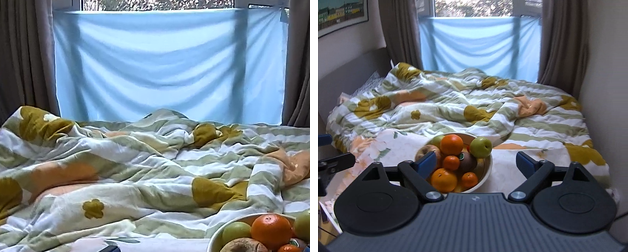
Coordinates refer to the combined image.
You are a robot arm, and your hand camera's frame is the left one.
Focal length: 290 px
Is the point at (195, 2) less than 0.79 meters away from where the picture was taken? Answer: no
Compare the depth of the point at (249, 119) and the point at (22, 23); which is closer to the camera? Answer: the point at (22, 23)
Quick check: how far is the point at (203, 129) from the point at (278, 174)? Answer: around 0.49 meters
